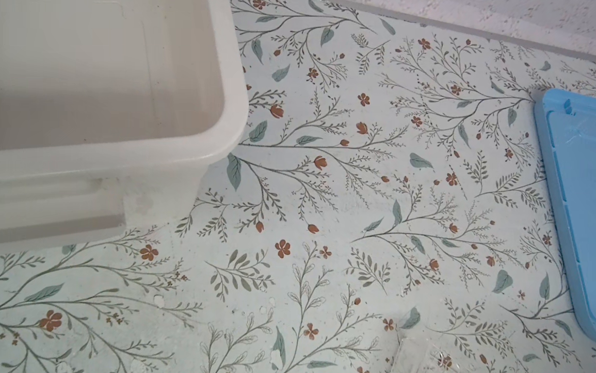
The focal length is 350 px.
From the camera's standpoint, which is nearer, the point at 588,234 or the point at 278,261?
the point at 278,261

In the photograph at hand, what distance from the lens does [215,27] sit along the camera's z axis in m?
0.205

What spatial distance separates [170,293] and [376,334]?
203 mm

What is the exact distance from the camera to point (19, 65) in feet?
1.115

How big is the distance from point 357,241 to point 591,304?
0.304 metres

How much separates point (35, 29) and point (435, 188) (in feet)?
1.538

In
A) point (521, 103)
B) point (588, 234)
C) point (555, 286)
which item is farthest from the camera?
point (521, 103)

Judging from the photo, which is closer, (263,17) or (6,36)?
(6,36)

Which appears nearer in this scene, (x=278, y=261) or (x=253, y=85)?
(x=278, y=261)

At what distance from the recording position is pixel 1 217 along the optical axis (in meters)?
0.163

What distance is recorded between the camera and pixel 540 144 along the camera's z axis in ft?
1.669

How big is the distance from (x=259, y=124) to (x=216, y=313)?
7.67 inches

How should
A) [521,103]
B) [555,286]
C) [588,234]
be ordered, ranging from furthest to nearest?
[521,103], [588,234], [555,286]

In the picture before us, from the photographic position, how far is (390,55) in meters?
0.493

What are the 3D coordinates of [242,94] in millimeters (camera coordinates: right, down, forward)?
(-32, -46, 194)

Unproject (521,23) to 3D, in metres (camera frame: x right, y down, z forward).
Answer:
(0.360, -0.242, 0.609)

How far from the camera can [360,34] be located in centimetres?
49.2

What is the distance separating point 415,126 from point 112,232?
0.383 metres

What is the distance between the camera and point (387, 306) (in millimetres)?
355

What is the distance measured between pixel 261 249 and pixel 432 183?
22.7 cm

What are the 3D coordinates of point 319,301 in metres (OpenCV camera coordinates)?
(0.020, 0.107, 0.337)

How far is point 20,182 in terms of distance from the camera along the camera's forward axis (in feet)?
0.485

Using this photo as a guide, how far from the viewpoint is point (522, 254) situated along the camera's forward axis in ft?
1.415
